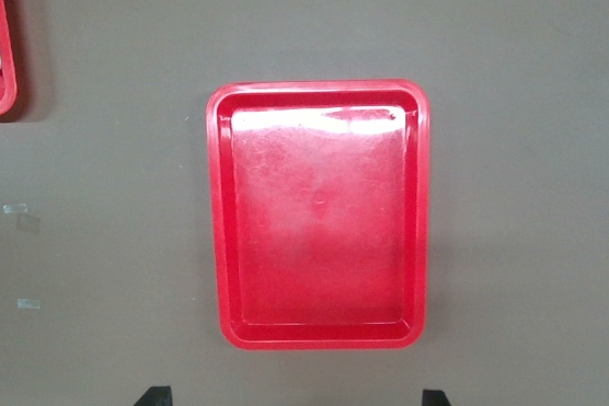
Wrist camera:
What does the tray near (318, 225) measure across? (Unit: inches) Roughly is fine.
10
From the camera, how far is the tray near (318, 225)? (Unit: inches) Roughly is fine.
22
